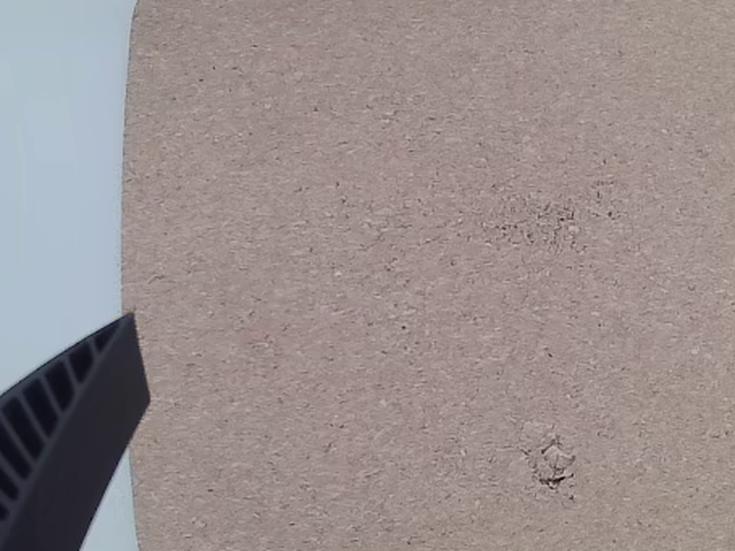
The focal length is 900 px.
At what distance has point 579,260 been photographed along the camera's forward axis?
257 millimetres

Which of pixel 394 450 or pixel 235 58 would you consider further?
pixel 235 58

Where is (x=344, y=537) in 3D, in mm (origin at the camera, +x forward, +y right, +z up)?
(238, -7, -72)

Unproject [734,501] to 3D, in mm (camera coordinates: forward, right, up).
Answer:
(238, 106, -68)

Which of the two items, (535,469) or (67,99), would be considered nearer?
(535,469)

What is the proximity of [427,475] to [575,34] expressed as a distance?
0.486ft

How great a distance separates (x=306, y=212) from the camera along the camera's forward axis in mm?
262

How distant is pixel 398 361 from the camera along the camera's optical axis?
25.0 centimetres

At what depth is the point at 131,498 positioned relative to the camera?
9.56 inches

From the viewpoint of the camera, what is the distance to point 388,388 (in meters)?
0.248

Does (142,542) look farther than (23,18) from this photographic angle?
No

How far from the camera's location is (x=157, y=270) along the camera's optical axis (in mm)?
259

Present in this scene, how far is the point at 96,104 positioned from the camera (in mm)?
275

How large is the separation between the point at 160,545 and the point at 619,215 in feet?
0.551

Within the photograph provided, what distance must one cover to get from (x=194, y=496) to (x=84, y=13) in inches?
6.56

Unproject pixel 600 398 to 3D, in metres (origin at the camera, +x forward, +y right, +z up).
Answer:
(0.246, 0.066, -0.035)

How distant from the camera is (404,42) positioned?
277mm

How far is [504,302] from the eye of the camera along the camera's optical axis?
0.254m

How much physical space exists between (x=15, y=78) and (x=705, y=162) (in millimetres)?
234

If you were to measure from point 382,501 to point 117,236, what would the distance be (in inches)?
4.40

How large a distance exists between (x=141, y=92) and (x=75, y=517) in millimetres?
194
